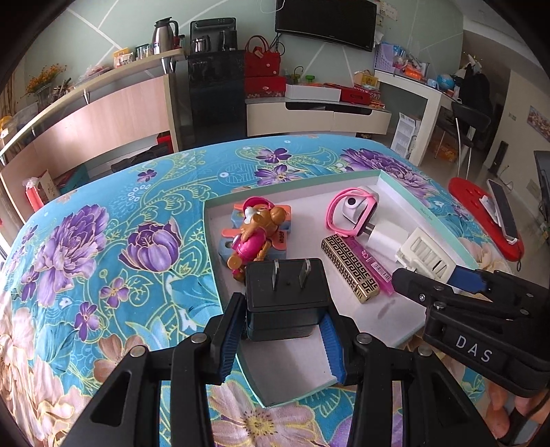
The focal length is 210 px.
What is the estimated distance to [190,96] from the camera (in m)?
0.91

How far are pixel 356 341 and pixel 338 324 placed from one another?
0.046 ft

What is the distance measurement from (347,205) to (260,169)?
17.6 centimetres

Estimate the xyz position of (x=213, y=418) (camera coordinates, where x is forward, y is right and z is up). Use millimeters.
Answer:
(115, -50, -137)

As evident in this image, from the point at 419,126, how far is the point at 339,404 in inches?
75.55

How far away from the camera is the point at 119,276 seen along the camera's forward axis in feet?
0.65

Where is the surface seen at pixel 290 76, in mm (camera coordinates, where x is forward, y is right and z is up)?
(1272, 91, 1295)

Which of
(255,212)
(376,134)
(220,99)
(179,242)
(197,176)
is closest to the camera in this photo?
(255,212)

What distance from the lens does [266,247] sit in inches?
7.31

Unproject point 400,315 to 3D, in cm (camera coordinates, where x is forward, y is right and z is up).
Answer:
(17.9, 12.3, -7.3)

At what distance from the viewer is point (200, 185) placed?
31.2 cm

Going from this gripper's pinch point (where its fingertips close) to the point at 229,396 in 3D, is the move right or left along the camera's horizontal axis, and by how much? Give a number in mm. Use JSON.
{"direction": "left", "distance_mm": 39}

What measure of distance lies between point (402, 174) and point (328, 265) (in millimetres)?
310

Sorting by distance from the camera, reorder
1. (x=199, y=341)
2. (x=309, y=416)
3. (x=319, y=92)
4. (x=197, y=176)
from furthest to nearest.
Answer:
(x=319, y=92)
(x=197, y=176)
(x=309, y=416)
(x=199, y=341)

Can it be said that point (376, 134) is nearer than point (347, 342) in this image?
No

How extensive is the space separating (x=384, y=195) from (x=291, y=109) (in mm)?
1225

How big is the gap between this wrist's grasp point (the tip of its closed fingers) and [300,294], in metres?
0.04

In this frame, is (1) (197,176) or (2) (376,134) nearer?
(1) (197,176)

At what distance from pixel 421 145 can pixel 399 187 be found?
161.6 centimetres

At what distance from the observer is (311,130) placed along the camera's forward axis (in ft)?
4.50

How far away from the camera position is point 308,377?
0.14 metres

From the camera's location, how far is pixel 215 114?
3.432ft

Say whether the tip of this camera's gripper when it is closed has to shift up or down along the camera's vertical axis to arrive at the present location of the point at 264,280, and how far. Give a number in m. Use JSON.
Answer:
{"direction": "up", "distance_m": 0.017}

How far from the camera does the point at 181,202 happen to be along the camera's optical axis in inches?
11.33

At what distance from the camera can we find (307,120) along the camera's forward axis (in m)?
1.30

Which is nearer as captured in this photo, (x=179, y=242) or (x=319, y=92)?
(x=179, y=242)

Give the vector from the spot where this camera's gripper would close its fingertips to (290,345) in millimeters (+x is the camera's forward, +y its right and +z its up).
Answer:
(32, 10, -52)
